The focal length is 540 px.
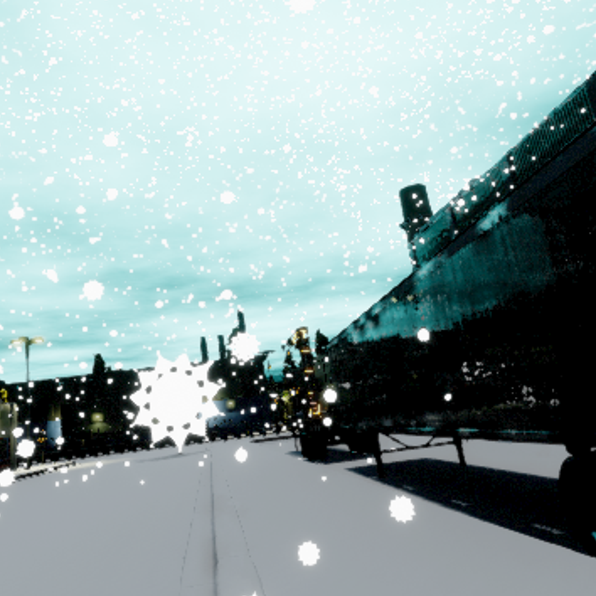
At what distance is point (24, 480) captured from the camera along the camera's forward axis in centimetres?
2969

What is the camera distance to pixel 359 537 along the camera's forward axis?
19.6 feet

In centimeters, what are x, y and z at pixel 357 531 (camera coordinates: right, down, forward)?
(63, 262, 626)

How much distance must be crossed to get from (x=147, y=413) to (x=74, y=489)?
21770 mm

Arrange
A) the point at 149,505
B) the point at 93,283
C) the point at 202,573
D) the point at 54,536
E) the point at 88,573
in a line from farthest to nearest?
the point at 149,505 > the point at 54,536 > the point at 88,573 > the point at 202,573 > the point at 93,283

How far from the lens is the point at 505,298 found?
697 cm

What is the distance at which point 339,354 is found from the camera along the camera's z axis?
16.9 meters

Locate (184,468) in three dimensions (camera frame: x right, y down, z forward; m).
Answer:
(-5.12, 7.54, 23.70)

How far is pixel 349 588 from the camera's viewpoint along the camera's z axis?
4.27 metres

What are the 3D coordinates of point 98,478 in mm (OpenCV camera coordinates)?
(-9062, 8161, 23827)

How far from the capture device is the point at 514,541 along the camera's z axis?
516 cm

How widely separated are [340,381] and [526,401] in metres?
10.4

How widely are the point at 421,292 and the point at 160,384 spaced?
8946mm

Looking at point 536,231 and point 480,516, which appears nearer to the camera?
point 536,231

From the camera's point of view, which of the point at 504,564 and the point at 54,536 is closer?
the point at 504,564

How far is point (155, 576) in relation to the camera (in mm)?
6247

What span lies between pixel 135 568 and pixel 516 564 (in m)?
4.60

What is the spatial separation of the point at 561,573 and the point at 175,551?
512 cm

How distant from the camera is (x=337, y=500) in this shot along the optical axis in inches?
335

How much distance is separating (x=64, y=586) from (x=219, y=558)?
2187mm

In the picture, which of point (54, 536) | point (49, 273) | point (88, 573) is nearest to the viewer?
point (88, 573)

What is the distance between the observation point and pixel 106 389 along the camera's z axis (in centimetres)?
7485

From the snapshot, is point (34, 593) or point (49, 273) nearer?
point (34, 593)
